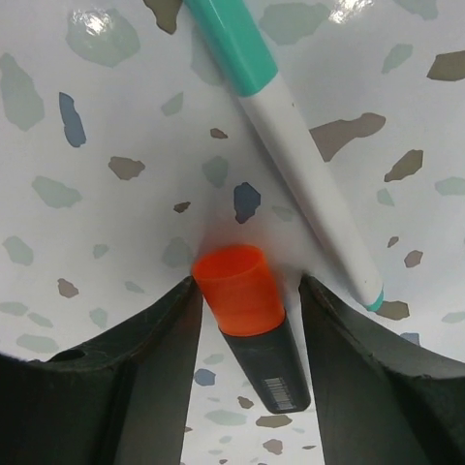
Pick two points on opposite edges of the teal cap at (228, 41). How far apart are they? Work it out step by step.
True size ≈ 1.2 cm
Edges: (212, 51), (256, 27)
Apparent size = √((256 − 212)² + (51 − 27)²) = 50 px
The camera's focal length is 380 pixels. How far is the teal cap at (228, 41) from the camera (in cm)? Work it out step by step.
Distance = focal length × true size / apparent size = 380 × 1.2 / 50 = 9.1 cm
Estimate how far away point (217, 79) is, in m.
0.103
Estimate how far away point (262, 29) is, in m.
0.095
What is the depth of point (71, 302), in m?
0.163
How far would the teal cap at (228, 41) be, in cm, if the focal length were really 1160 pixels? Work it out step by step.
Distance = focal length × true size / apparent size = 1160 × 1.2 / 50 = 27.8 cm
